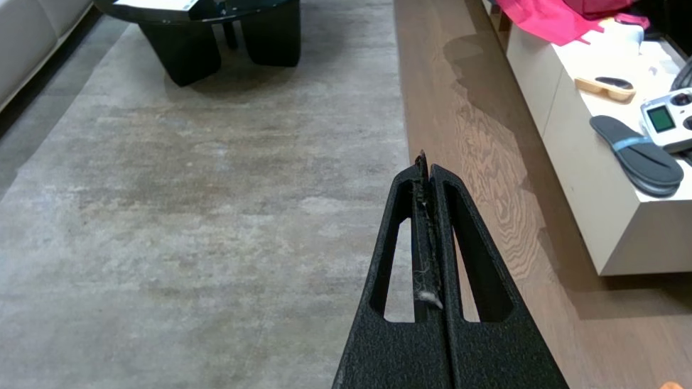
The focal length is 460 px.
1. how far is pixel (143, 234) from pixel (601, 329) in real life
141.6 centimetres
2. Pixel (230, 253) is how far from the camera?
145.5 centimetres
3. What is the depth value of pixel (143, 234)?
153.9 centimetres
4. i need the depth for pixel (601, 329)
117.2 centimetres
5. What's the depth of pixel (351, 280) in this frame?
134.9 centimetres
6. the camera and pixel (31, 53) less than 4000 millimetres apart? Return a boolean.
true
